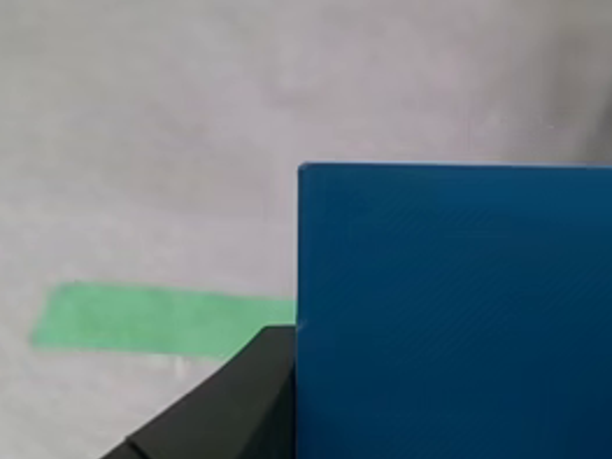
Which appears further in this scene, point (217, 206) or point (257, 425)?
point (217, 206)

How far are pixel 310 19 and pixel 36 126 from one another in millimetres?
87

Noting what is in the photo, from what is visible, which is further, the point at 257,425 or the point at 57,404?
the point at 57,404

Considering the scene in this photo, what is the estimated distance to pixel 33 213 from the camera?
0.272 m

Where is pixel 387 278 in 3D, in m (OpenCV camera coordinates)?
(0.008, 0.005, 0.090)

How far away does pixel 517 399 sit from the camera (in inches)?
3.47

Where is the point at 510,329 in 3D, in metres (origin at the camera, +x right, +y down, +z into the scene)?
(0.020, 0.010, 0.088)

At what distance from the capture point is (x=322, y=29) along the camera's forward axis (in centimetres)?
27.8

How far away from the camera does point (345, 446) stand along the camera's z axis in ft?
0.296

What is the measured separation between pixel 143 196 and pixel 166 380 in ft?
0.176

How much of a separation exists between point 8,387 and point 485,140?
156 mm

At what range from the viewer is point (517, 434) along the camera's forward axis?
3.47 inches

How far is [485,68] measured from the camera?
27.7 cm

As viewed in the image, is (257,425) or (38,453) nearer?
(257,425)

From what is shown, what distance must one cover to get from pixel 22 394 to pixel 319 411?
19.6 centimetres

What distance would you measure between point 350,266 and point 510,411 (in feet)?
0.070

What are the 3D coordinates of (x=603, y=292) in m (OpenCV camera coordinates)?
(0.029, 0.006, 0.087)

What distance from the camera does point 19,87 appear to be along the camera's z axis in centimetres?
27.5

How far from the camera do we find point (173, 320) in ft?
0.882

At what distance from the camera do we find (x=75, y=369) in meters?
0.267
